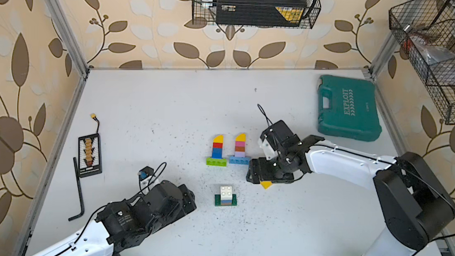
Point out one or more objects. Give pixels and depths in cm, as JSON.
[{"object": "dark green lego brick", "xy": [234, 202], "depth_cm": 88.4}, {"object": "lime green lego brick", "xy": [210, 162], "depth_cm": 95.7}, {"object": "black bit holder card", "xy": [89, 147], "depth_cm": 99.1}, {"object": "black hex key", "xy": [77, 175], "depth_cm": 94.1}, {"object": "black box in basket", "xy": [286, 7], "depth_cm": 84.3}, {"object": "green tool case", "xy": [347, 107], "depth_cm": 104.0}]
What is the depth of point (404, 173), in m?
0.525
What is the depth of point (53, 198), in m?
0.913
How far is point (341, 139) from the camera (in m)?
1.017
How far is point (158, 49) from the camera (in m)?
1.187
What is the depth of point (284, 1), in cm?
84.5
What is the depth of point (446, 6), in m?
0.846
